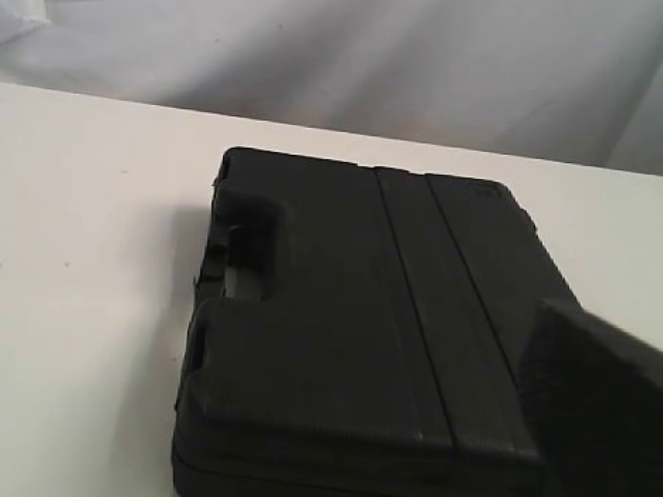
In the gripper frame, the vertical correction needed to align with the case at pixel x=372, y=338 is 11.5 cm down.
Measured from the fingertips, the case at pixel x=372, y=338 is 23.3 cm away.
